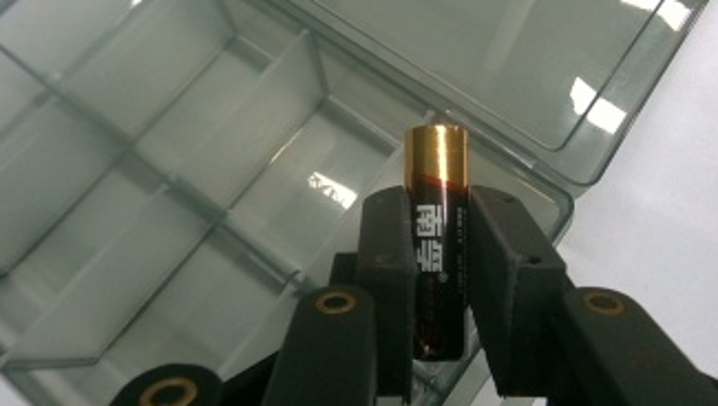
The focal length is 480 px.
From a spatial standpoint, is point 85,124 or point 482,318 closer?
point 482,318

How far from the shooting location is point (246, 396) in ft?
0.21

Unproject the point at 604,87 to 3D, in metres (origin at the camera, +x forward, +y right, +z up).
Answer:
(0.180, 0.095, 0.045)

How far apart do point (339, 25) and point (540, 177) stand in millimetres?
110

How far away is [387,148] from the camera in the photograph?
18.2 cm

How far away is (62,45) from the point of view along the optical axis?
203mm

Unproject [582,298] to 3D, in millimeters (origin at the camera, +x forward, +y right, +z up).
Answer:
(68, 33, -14)

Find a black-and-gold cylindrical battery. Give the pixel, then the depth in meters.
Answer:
[436, 241], 0.098 meters

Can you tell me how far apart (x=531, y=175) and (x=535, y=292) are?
76 millimetres

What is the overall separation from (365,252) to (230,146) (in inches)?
3.61

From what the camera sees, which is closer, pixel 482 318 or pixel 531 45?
pixel 482 318

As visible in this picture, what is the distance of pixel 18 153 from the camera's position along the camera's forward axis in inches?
6.14

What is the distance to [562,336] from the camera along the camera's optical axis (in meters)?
0.07

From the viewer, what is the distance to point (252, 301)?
17.1 cm

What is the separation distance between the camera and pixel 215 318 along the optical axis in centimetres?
17.0

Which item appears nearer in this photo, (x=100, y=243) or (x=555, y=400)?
(x=555, y=400)

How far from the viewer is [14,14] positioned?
0.584 ft

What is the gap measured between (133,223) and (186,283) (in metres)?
0.04
